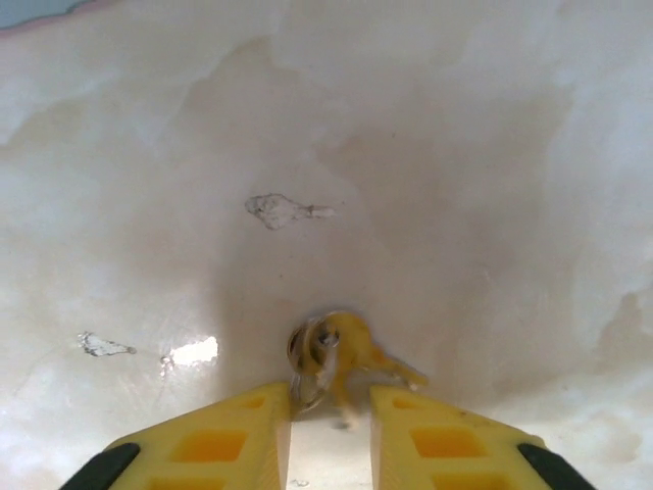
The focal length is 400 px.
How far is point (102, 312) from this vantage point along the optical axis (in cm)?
8.7

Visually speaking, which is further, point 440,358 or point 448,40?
point 440,358

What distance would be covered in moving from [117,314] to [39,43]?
0.176ft

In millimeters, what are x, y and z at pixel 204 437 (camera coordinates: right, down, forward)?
(-22, 34, 71)

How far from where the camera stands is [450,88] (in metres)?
0.071

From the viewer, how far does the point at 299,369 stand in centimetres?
8.9

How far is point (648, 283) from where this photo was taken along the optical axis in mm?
81

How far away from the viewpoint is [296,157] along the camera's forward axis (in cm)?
7.5

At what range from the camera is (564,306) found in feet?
0.274

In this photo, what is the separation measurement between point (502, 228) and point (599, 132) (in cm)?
2.4

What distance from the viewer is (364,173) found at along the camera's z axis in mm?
76

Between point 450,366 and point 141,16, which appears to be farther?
point 450,366

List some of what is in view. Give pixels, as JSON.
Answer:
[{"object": "metal ring", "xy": [296, 349]}]

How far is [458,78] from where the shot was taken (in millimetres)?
70

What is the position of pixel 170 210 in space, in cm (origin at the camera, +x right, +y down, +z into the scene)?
(-3.1, -0.8, 7.9)

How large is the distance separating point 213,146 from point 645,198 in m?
0.082

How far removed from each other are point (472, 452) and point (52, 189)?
91 millimetres
